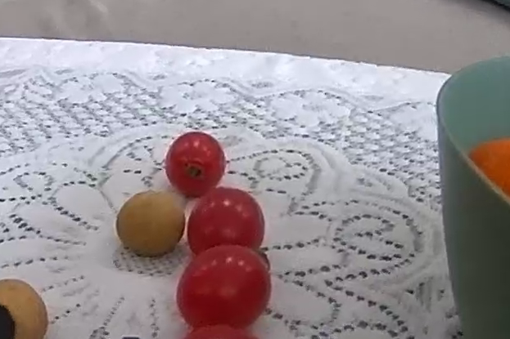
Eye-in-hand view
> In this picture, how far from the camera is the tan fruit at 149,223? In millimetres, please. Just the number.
239
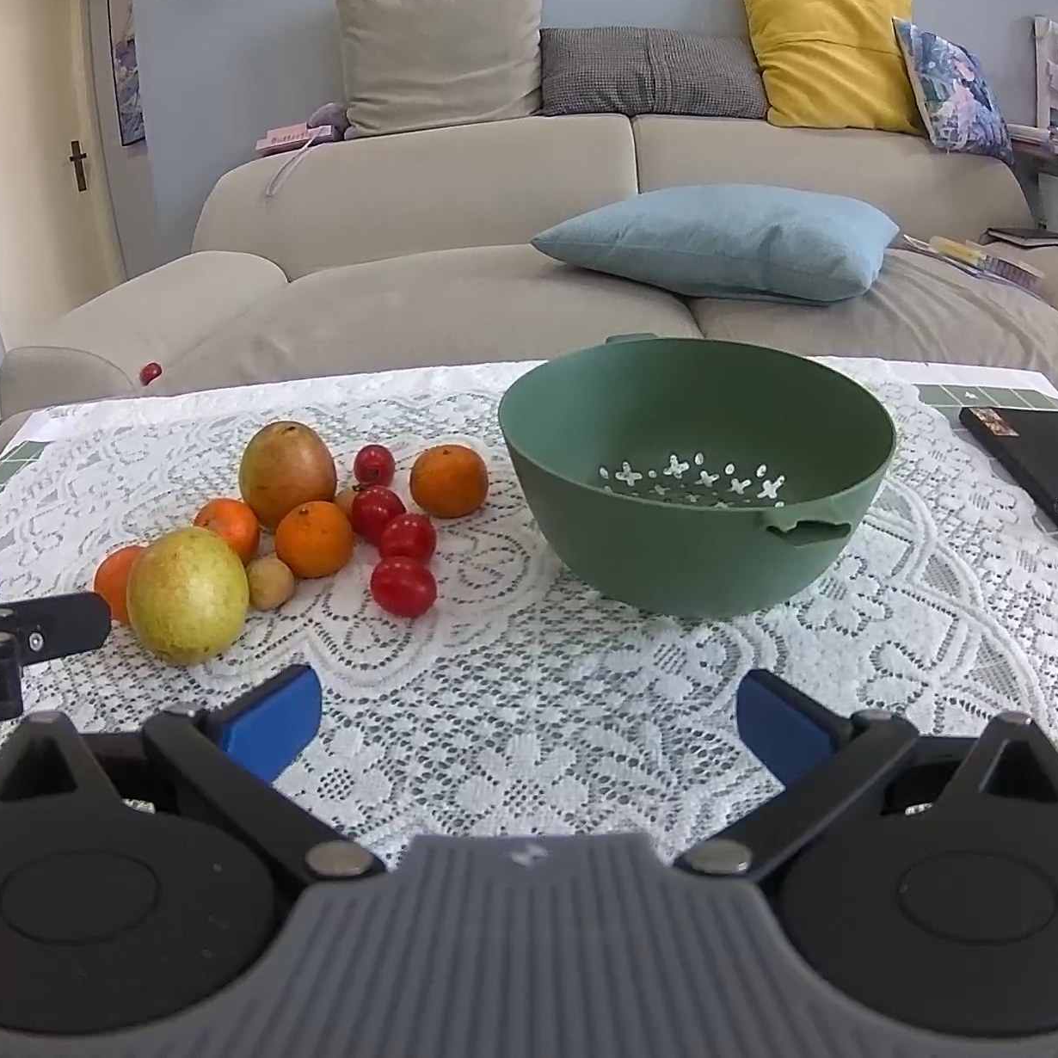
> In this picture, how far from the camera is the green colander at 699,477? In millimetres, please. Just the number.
399
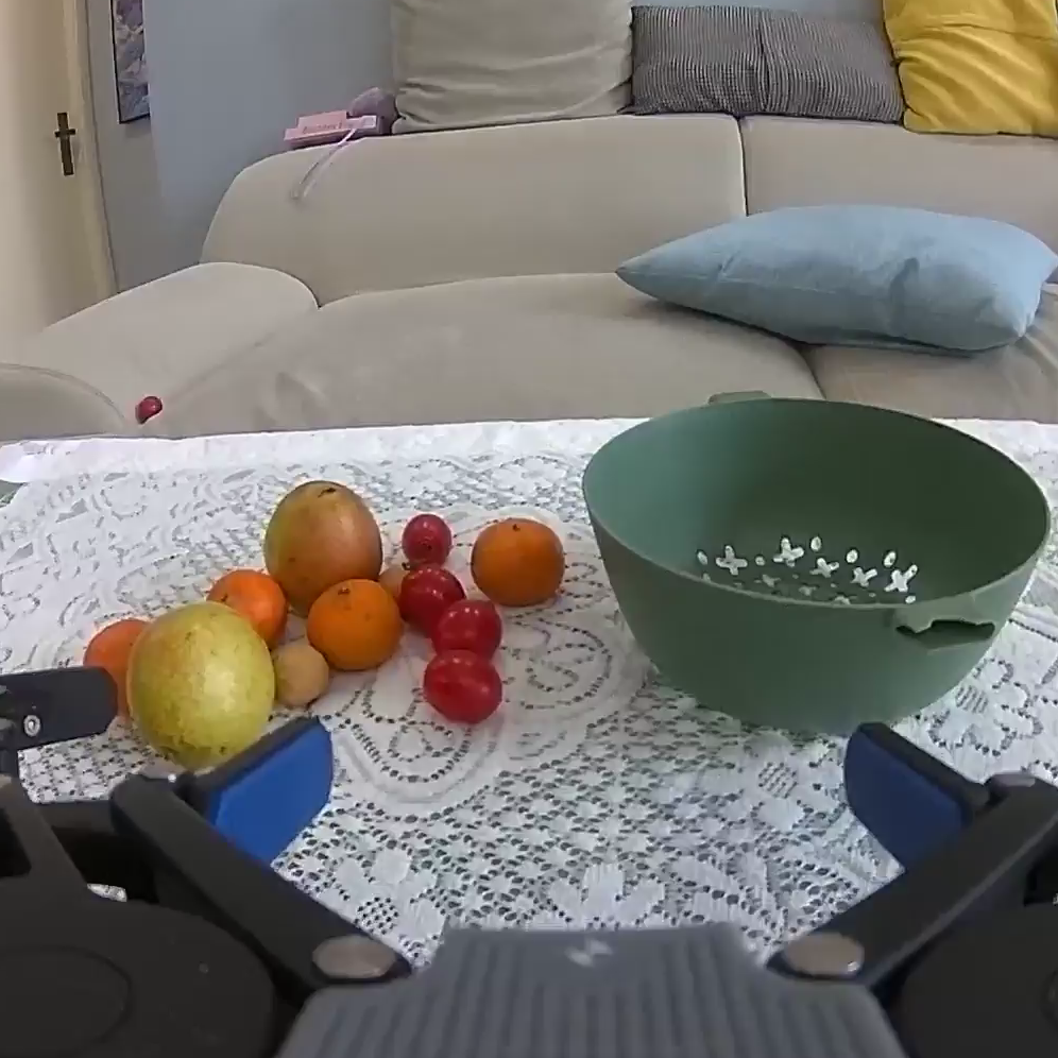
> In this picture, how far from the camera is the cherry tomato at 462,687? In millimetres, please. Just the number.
312
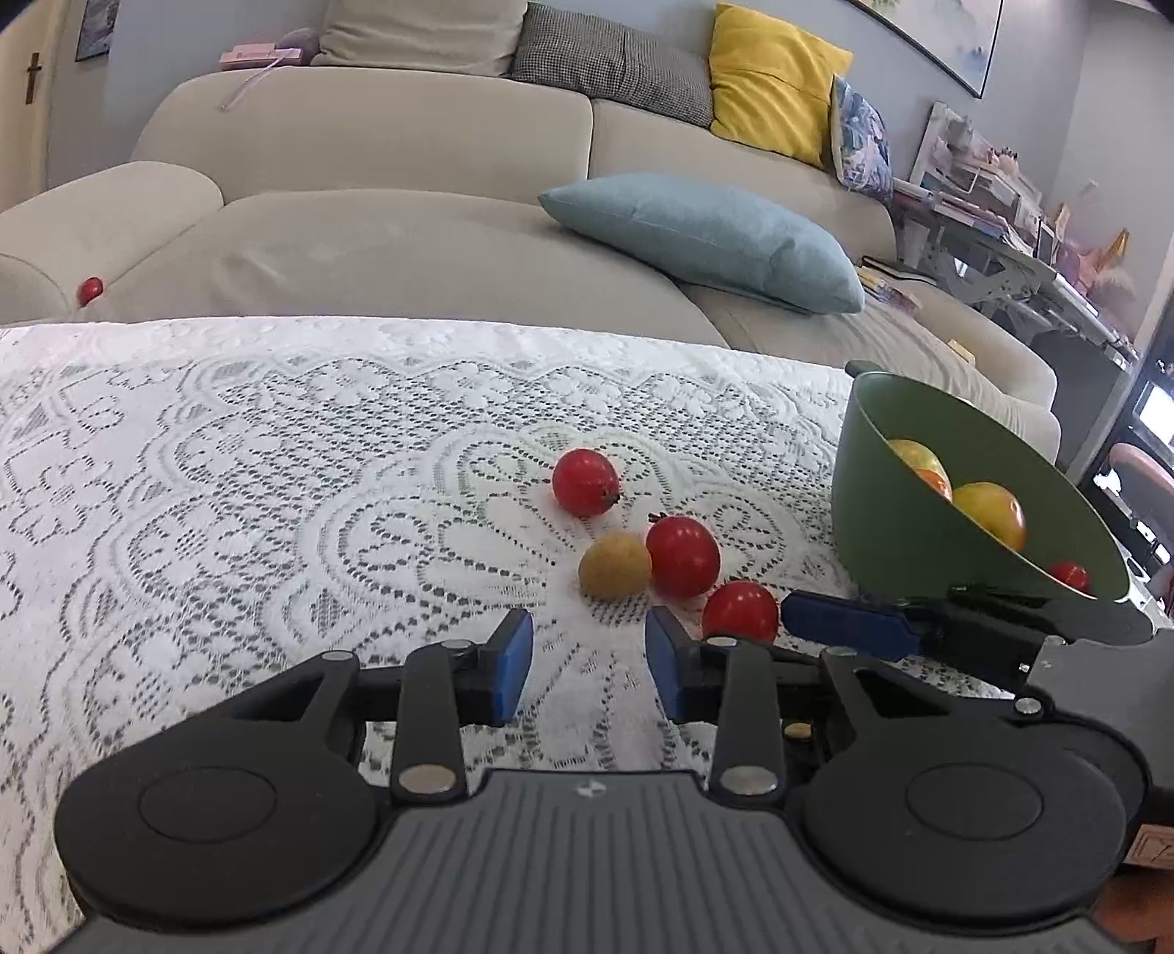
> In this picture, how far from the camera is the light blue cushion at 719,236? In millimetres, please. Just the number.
634
